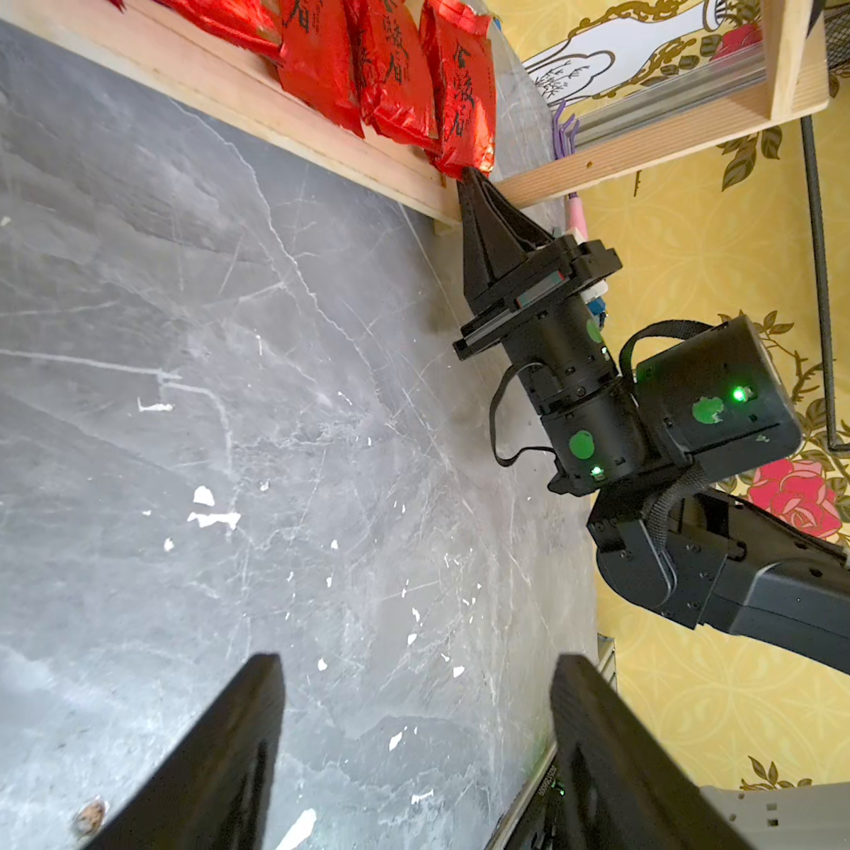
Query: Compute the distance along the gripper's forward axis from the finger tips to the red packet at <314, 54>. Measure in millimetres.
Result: 195 mm
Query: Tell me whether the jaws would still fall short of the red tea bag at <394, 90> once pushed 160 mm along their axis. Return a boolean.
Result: true
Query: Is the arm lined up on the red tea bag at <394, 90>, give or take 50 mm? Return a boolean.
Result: false
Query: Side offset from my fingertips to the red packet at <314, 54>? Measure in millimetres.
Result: left by 42 mm
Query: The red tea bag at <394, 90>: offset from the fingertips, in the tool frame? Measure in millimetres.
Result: left by 7 mm / up by 116 mm / forward by 224 mm
